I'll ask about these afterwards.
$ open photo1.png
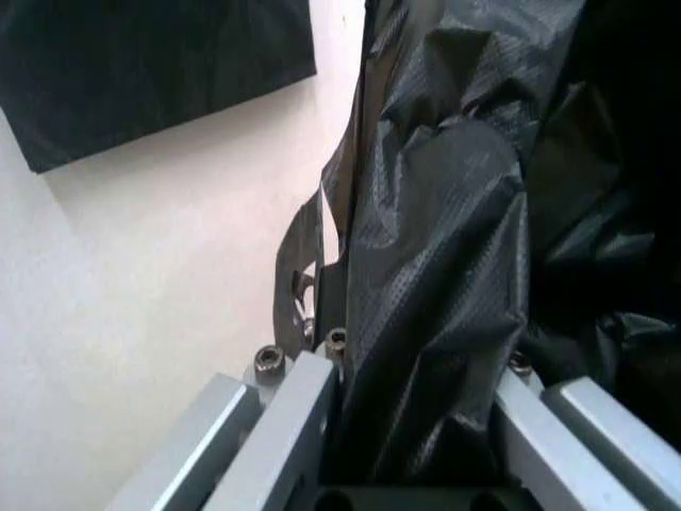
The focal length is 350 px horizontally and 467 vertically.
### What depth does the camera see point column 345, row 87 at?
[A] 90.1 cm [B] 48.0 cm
B

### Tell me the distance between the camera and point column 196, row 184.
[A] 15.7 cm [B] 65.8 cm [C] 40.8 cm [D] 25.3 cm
C

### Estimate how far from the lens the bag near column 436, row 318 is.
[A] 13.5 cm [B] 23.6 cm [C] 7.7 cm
C

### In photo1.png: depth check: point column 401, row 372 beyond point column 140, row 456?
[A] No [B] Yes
A

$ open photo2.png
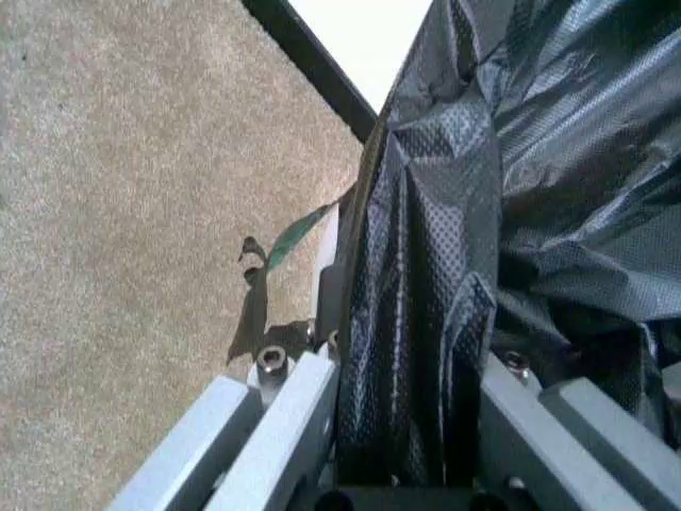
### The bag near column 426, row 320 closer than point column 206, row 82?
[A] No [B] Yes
B

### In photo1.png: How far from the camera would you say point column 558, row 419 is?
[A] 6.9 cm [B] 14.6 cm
A

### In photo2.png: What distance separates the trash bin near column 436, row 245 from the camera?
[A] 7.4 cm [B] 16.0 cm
A

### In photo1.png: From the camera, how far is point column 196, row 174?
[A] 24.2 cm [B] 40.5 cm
B

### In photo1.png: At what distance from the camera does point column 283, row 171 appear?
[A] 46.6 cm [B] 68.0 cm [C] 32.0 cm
A

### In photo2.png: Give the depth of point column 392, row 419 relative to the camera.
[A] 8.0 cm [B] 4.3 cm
A

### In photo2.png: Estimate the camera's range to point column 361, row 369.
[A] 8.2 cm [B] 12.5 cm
A

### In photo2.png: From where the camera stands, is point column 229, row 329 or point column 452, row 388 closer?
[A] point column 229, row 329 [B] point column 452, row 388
B

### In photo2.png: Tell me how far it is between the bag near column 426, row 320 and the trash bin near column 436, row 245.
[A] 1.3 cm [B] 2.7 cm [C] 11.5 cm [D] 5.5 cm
A

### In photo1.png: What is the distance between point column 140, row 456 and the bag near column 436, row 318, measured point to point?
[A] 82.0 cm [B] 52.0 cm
B

